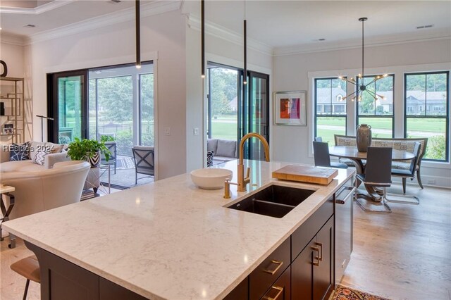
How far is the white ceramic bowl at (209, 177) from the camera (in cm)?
211.3
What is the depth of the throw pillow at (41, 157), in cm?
548.0
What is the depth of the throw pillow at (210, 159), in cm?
593.0
